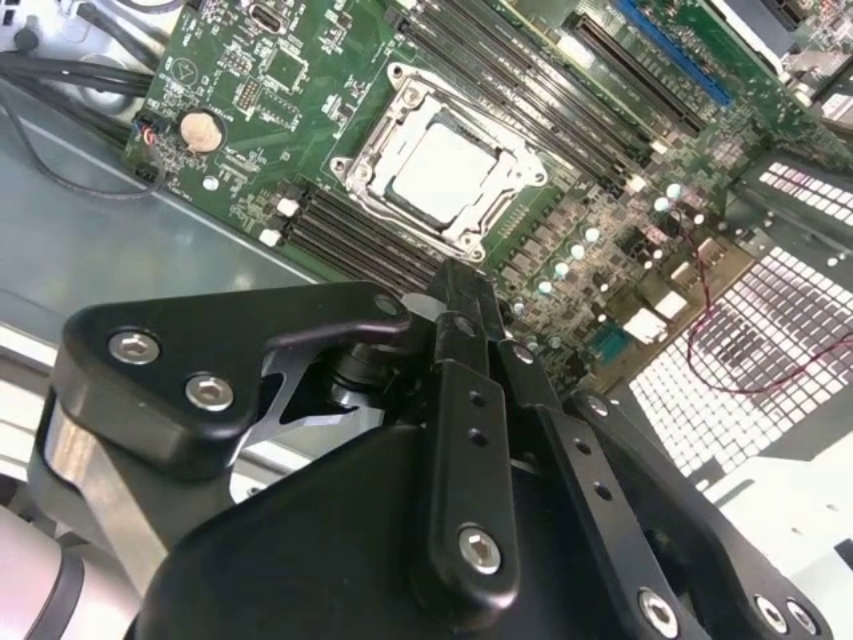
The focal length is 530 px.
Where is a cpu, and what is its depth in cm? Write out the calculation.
Location: (443, 171)
Opposite edges: (420, 211), (467, 140)
Apparent size = sqrt((467 - 420)**2 + (211 - 140)**2) = 85 px
Actual size ~ 4.5 cm
Distance = focal length * actual size / apparent size = 530 * 4.5 / 85 = 28.1 cm
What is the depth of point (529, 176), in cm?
28.9
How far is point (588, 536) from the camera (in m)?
0.073
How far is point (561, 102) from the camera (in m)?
0.272
